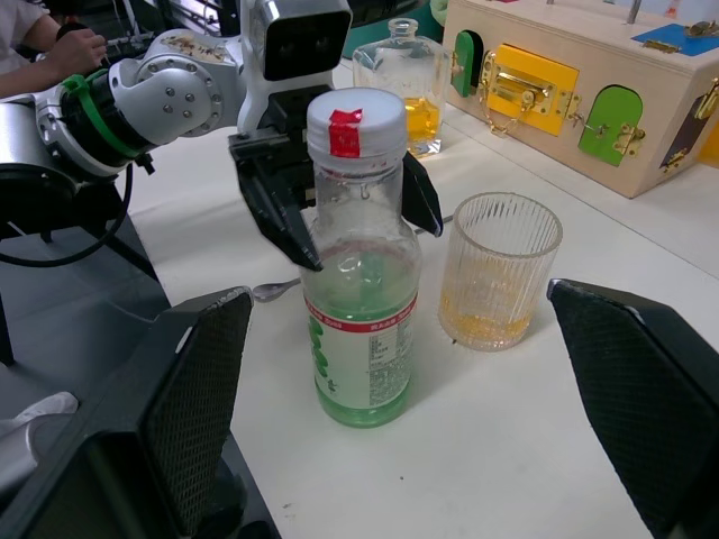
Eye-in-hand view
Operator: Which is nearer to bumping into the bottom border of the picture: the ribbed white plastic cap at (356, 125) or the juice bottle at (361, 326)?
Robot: the juice bottle
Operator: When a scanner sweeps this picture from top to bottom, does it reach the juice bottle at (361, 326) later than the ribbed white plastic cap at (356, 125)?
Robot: yes
